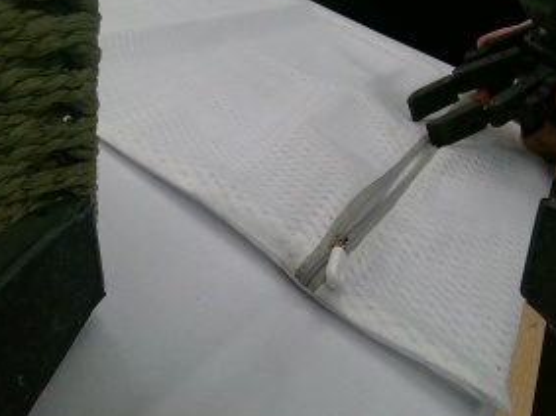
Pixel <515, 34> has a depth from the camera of 33.3 centimetres.
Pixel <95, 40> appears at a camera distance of 8.3 centimetres.
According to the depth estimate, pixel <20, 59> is 7.5 centimetres from the camera.
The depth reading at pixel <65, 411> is 12.4 centimetres.
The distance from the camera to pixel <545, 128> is 33.9 centimetres.
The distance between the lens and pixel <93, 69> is 8.7 centimetres.
